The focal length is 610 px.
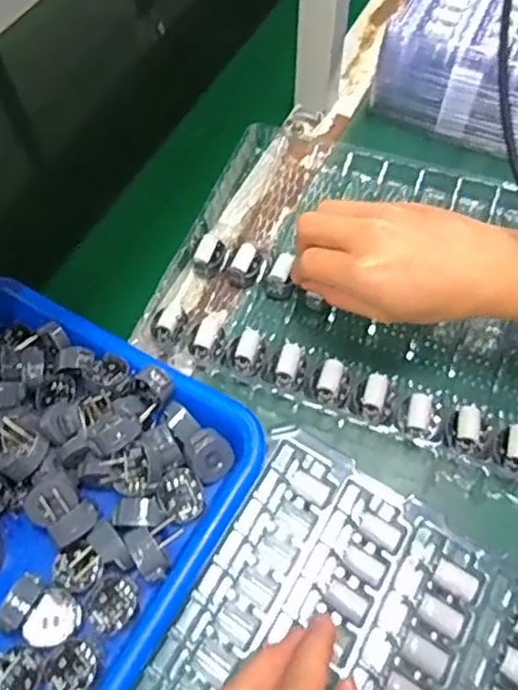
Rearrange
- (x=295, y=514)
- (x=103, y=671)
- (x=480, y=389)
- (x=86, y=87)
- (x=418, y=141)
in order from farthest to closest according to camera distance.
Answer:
(x=86, y=87) > (x=418, y=141) > (x=480, y=389) > (x=295, y=514) > (x=103, y=671)

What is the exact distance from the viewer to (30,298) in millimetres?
418

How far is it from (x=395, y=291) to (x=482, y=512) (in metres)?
0.137

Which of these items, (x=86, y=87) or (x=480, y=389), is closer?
(x=480, y=389)

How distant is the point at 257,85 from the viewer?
51.4cm

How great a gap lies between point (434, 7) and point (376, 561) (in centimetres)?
41.2

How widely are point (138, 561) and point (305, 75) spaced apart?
1.258ft

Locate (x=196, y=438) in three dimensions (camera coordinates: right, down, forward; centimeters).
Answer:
(-3.6, 5.1, 35.4)

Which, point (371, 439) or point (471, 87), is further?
point (471, 87)

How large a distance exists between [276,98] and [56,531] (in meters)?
0.384

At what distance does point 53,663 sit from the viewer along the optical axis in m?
0.316

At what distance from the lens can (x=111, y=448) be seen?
1.122 feet

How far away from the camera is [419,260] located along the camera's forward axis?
34.0cm

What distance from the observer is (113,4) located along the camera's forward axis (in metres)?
0.875

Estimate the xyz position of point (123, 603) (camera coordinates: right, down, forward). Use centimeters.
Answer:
(-7.0, 13.0, 33.0)

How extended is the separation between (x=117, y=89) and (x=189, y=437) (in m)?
0.765

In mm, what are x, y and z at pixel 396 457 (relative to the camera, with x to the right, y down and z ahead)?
(82, 65, 383)

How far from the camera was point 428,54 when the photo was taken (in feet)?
1.486

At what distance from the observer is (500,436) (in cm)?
38.4

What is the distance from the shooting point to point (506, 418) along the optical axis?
15.46 inches

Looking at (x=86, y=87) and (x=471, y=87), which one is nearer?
(x=471, y=87)

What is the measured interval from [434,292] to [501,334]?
0.100 m

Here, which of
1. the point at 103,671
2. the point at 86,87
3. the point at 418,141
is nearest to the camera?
the point at 103,671
